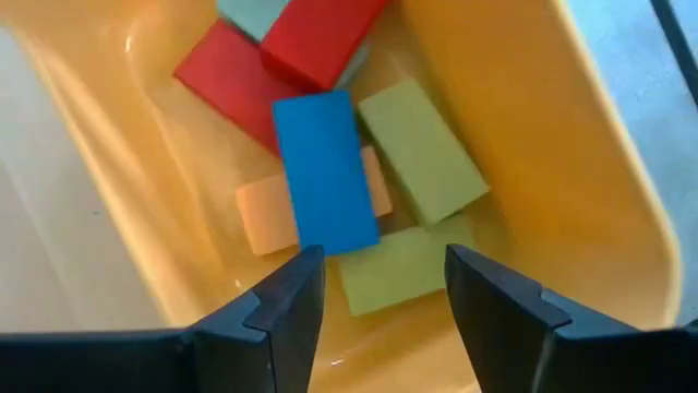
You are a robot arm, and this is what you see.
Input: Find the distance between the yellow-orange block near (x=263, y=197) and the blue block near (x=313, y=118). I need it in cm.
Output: ~3.8 centimetres
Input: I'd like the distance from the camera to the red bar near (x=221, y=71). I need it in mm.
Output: It's roughly 148 millimetres from the lens.
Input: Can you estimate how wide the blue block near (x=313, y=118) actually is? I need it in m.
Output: 0.030 metres or so.
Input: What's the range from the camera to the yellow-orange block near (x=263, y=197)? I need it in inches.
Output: The camera is 5.7 inches from the yellow-orange block near (x=263, y=197).
